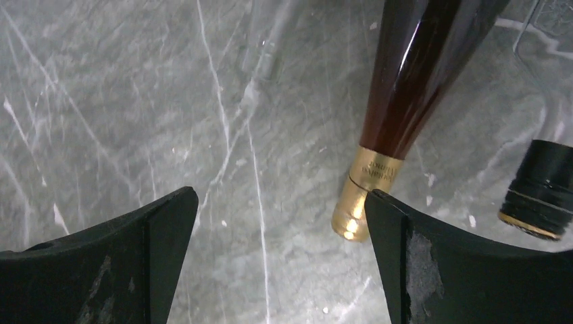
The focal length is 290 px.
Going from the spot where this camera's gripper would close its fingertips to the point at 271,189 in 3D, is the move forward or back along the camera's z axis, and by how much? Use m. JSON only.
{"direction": "forward", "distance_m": 0.084}

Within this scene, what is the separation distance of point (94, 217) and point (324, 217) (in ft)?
0.718

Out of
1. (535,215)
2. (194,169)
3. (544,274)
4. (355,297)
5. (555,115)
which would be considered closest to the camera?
(544,274)

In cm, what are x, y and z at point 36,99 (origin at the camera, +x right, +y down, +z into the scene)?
(-24.5, -5.9, 27.8)

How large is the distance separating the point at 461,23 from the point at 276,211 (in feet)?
0.564

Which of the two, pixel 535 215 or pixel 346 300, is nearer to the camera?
pixel 535 215

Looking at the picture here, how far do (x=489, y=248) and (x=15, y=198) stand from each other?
39.9cm

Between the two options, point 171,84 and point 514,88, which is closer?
point 514,88

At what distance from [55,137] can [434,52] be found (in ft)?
1.075

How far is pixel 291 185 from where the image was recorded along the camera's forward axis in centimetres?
22.9

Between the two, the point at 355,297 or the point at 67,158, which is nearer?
the point at 355,297

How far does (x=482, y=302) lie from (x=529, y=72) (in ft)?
0.624

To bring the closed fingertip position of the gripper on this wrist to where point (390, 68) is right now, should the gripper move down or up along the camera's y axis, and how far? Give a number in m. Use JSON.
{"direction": "up", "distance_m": 0.071}

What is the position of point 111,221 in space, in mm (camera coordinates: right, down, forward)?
(-62, 21, 100)

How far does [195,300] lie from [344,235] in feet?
0.516

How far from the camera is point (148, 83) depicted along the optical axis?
24.9 centimetres

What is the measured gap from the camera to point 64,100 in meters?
0.271

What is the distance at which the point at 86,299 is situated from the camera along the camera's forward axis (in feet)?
0.233

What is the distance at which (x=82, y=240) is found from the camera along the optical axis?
3.21 inches

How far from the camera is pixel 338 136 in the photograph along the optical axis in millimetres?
218

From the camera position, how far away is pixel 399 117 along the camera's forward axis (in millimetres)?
170

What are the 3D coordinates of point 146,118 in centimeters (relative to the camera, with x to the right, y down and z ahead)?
(-12.6, -3.7, 25.3)

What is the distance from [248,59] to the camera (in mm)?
228

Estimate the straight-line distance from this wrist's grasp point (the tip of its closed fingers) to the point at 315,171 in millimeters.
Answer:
79

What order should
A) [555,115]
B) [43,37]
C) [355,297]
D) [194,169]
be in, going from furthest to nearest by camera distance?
1. [43,37]
2. [194,169]
3. [355,297]
4. [555,115]

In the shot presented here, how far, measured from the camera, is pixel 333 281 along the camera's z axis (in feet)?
0.750

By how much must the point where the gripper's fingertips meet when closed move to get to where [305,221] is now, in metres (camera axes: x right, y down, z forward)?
(0.017, 0.029, 0.080)
